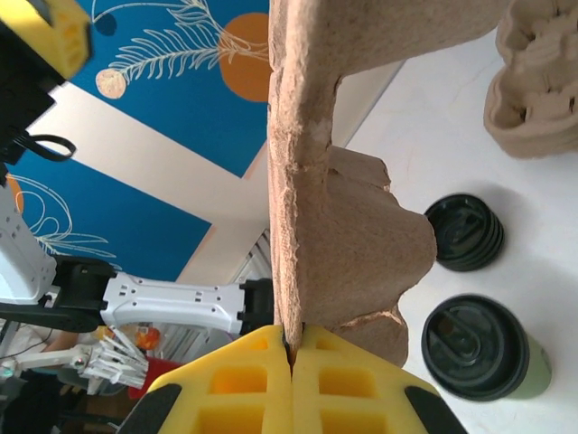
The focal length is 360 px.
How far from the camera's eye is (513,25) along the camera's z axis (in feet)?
1.409

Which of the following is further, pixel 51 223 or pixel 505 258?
pixel 51 223

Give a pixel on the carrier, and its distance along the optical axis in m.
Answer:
(342,226), 0.085 m

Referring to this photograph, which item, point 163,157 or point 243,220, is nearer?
point 163,157

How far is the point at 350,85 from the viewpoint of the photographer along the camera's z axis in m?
0.810

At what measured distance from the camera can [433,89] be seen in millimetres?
626

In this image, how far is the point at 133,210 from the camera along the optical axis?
2.408 feet

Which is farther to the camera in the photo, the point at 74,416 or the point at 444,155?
the point at 74,416

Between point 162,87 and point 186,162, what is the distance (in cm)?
15.0

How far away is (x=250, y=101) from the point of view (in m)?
0.721

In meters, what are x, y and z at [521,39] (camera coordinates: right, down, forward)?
(0.288, -0.218, 0.432)

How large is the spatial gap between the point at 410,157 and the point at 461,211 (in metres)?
0.187

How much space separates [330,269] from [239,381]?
31 mm

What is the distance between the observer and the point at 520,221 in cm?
42.1

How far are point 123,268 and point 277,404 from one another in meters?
0.815

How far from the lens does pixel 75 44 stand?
0.200 m

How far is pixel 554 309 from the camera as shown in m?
0.359

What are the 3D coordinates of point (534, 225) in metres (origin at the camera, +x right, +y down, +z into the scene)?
(0.285, 0.010, 0.406)
